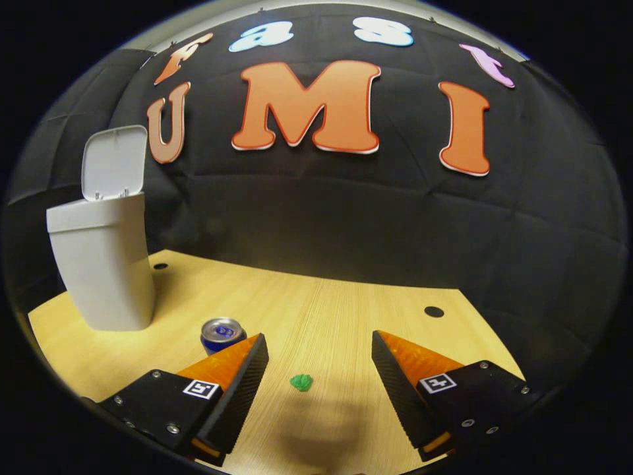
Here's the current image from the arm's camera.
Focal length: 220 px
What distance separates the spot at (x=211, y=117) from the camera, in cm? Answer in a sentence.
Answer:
The estimated depth of the spot at (x=211, y=117) from the camera is 44.9 centimetres.
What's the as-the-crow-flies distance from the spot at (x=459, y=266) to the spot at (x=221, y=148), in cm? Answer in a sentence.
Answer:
A straight line from the spot at (x=459, y=266) to the spot at (x=221, y=148) would be 79.0 centimetres long.
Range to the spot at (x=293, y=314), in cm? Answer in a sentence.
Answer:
Seen from the camera, the spot at (x=293, y=314) lies at a depth of 42.6 centimetres.
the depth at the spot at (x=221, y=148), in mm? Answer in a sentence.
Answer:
From the viewpoint of this photo, the spot at (x=221, y=148) is 485 millimetres away.
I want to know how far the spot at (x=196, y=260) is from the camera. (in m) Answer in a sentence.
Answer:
In this image, the depth of the spot at (x=196, y=260) is roughly 0.626 metres.
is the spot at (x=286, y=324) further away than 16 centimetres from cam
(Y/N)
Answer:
Y.
